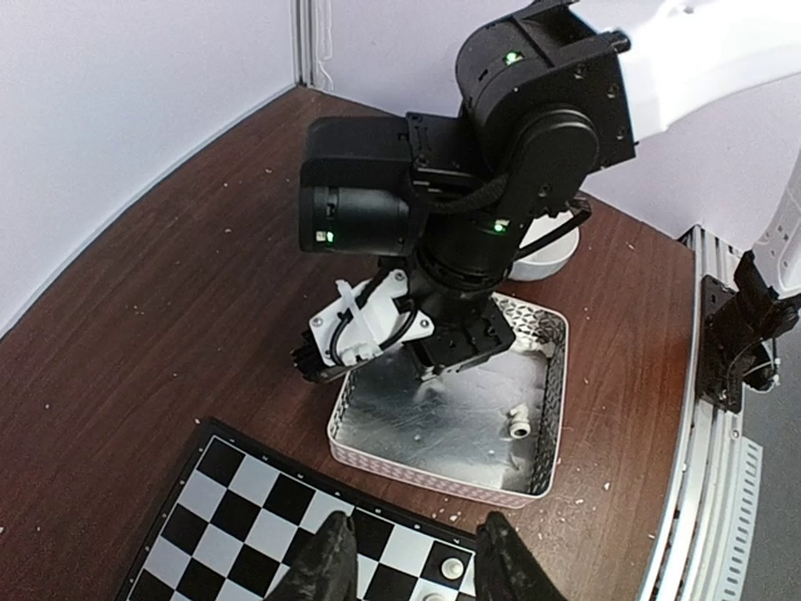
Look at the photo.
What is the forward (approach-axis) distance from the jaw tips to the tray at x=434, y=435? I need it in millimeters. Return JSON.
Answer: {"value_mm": 208}
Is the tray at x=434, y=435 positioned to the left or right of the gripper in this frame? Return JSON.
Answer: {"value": "right"}
